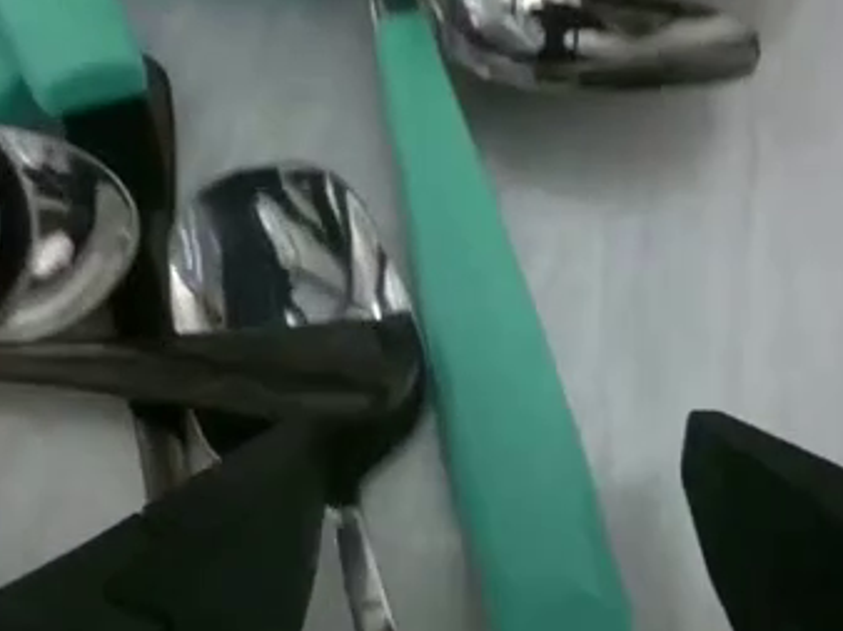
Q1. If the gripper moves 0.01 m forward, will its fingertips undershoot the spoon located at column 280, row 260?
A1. yes

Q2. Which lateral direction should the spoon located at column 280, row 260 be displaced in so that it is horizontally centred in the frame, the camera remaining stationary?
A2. right

